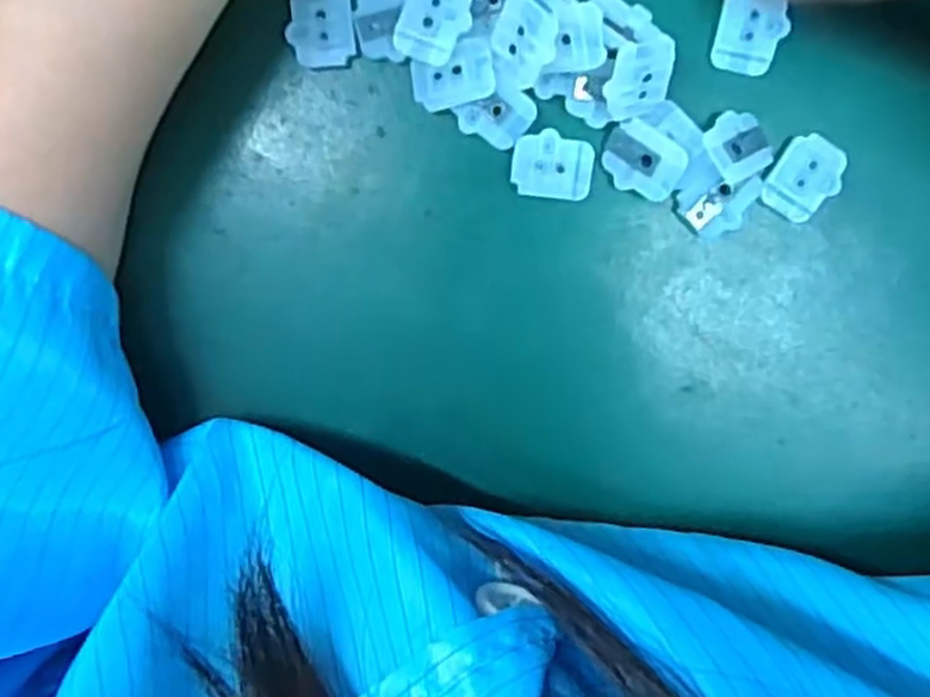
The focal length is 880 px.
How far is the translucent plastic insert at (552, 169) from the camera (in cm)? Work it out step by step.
Endpoints: (510, 164), (594, 163)
True span ≈ 2.2 cm
Apparent span = √((594 − 510)² + (164 − 163)²) = 84 px
Distance = focal length × true span ÷ apparent span = 880 × 2.2 ÷ 84 = 23.0 cm
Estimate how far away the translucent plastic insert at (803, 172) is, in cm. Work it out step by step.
Endpoints: (831, 142), (781, 216)
True span ≈ 2.4 cm
Apparent span = √((831 − 781)² + (216 − 142)²) = 89 px
Distance = focal length × true span ÷ apparent span = 880 × 2.4 ÷ 89 = 23.7 cm
